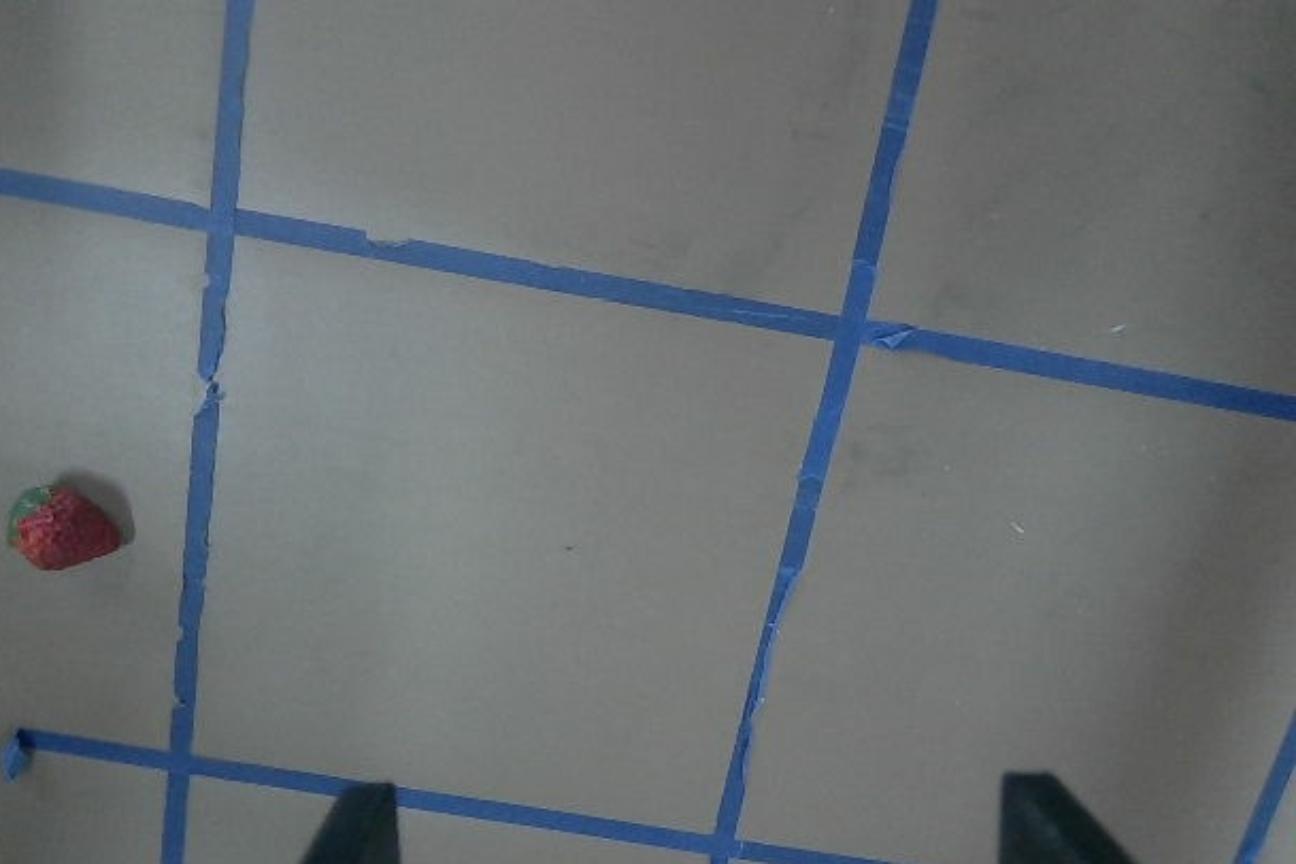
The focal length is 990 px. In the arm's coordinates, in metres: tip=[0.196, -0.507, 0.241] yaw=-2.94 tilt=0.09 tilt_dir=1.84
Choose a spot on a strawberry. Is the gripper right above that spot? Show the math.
Strawberry: at (58, 528)
Spot straight below the gripper: (649, 473)
Error right in the picture: about -0.227 m
Error up in the picture: about -0.011 m
Picture right, in the arm's axes = (cos(yaw), sin(yaw)) = (cos(-2.94), sin(-2.94)) = (-0.980, -0.200)
Picture up, in the arm's axes = (-sin(yaw), cos(yaw)) = (0.200, -0.980)
Move = error right * picture right + error up * picture up = -0.227 * (-0.980, -0.200) + (-0.011) * (0.200, -0.980) = (0.220, 0.056) m
Target = tip + move = (0.196, -0.507) + (0.220, 0.056) = (0.416, -0.451) m
Distance to move = sqrt(0.220^2 + 0.056^2) = 0.227 m
Lined up (within 0.02 m)? 0.227 >= 0.02, so no
